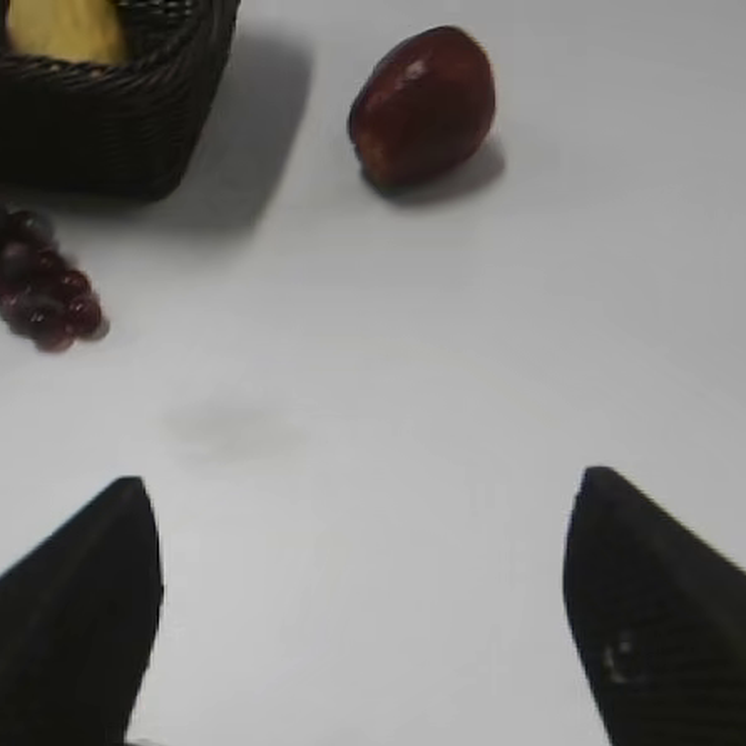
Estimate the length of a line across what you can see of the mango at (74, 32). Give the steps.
Actual span ~ 6.0 cm
Edge pixels: (9, 32), (122, 32)
Apparent span = 122 - 9 = 113 px
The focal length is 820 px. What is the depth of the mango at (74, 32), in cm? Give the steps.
Distance = focal length * actual span / apparent span = 820 * 6.0 / 113 = 43.5 cm
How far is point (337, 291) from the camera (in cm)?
42.7
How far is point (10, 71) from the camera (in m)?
0.367
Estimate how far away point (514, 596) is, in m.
0.339
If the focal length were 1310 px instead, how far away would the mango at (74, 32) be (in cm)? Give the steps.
Distance = focal length * actual span / apparent span = 1310 * 6.0 / 113 = 69.6 cm
